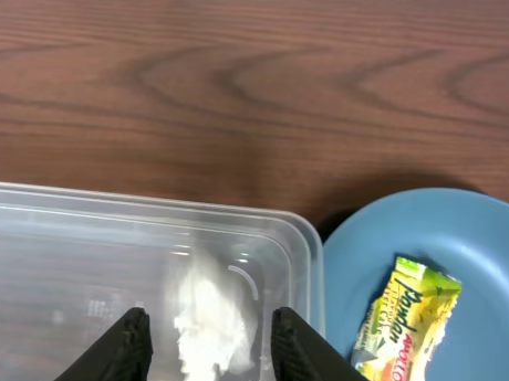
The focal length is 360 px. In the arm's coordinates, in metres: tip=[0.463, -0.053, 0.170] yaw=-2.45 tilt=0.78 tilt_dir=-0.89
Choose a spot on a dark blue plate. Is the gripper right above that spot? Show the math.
Dark blue plate: pixel (452, 226)
Where the gripper would land: (202, 323)
Error right in the image ≈ 0.178 m
Error up in the image ≈ 0.068 m
Image right, in the arm's axes = (cos(yaw), sin(yaw)) = (cos(-2.45), sin(-2.45)) = (-0.770, -0.638)
Image up, in the arm's axes = (-sin(yaw), cos(yaw)) = (0.638, -0.770)
Move = error right × image right + error up × image up = 0.178 × (-0.770, -0.638) + 0.068 × (0.638, -0.770) = (-0.094, -0.166) m
New position = tip + move = (0.463, -0.053) + (-0.094, -0.166) = (0.369, -0.219) m
Length of the move = √((-0.094)² + (-0.166)²) = 0.191 m
Lined up (within 0.02 m)? 0.191 ≥ 0.02, so no
